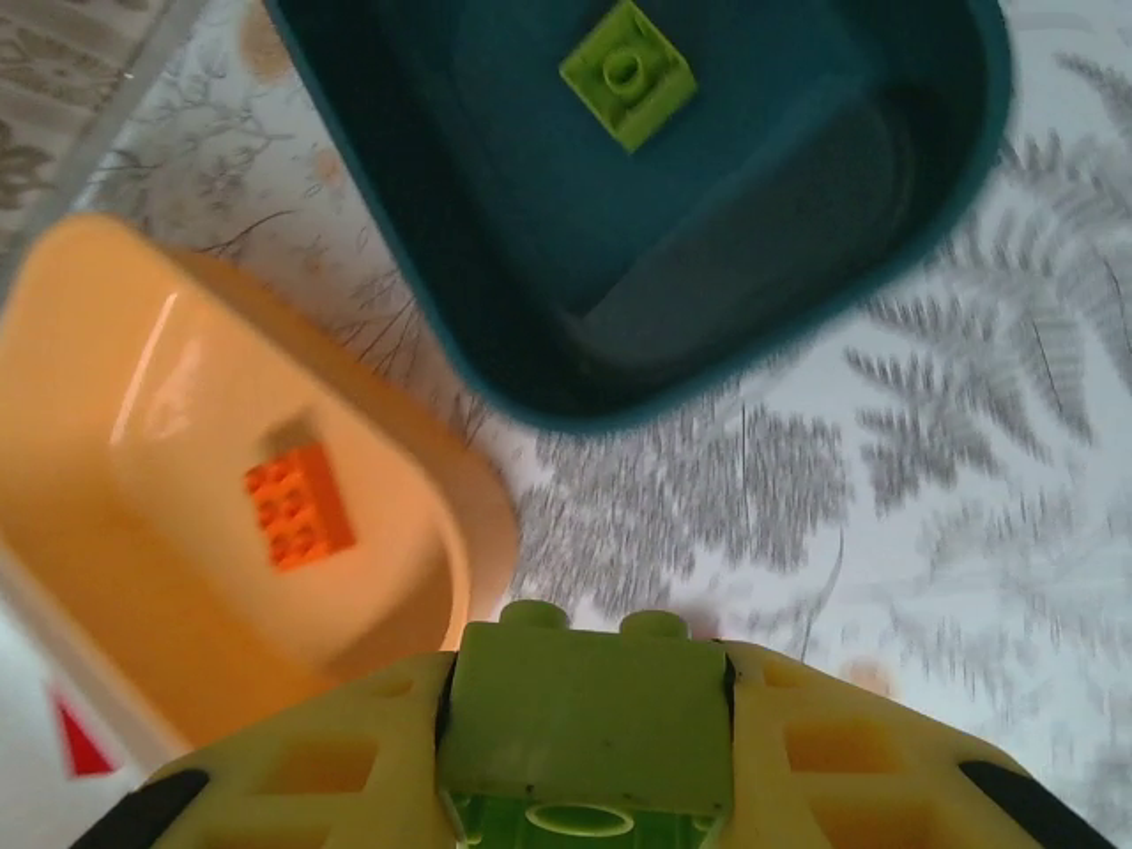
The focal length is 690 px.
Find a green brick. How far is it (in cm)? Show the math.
Position in the image: (627, 71)
Edge pixels: (589, 35), (669, 115)
Size in the image = √((669 - 589)² + (115 - 35)²) = 113 px
Physical size ≈ 3.7 cm
Depth = focal length × physical size / size in the image = 690 × 3.7 / 113 = 22.6 cm
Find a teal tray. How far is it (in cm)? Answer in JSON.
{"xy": [591, 278], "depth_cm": 25.6}
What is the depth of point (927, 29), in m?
0.172
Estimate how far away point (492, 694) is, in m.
0.074
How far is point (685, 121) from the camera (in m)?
0.240
